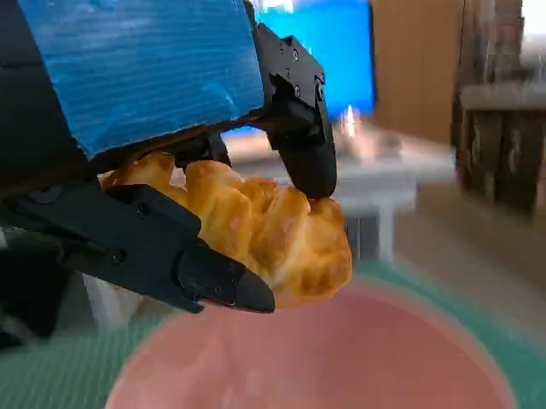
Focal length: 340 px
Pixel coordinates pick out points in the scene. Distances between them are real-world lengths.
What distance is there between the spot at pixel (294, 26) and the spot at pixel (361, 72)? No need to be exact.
~0.24 meters
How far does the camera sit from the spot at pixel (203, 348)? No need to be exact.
~0.24 meters
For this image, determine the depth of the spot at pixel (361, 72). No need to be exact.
~0.99 meters
